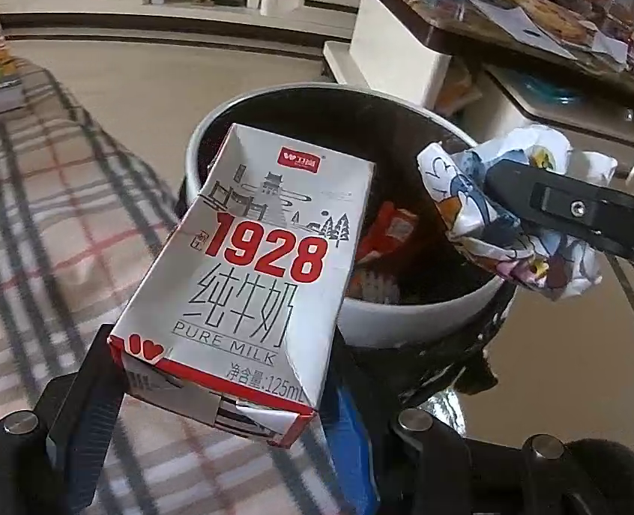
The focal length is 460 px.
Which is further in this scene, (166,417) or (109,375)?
(166,417)

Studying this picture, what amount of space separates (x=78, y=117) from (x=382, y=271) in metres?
0.233

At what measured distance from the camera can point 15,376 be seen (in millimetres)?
151

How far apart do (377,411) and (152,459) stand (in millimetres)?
103

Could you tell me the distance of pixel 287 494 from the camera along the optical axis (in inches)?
5.92

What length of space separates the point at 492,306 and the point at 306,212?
145 mm

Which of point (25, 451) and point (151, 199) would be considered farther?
point (151, 199)

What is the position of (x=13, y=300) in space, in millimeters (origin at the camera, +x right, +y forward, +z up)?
(-129, 168, -22)

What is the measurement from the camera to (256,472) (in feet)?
0.501

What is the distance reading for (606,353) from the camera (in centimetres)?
91.2

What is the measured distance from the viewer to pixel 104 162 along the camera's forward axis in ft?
0.774

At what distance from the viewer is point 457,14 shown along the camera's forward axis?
797 mm

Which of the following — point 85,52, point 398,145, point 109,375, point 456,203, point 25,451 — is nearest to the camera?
point 25,451

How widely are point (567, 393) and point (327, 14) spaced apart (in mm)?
1336

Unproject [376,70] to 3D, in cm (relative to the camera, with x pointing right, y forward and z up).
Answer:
(17.0, 113.3, 47.7)

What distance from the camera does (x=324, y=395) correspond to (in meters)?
0.097

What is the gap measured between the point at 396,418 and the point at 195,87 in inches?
52.11

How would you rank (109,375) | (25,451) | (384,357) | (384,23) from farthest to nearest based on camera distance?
(384,23), (384,357), (109,375), (25,451)

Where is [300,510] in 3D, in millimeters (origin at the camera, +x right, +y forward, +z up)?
(-2, 148, -90)

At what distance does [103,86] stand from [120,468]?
1283 mm

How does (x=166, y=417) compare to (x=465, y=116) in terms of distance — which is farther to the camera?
(x=465, y=116)

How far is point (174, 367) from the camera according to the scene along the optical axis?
8.6 centimetres

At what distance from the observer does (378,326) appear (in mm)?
191
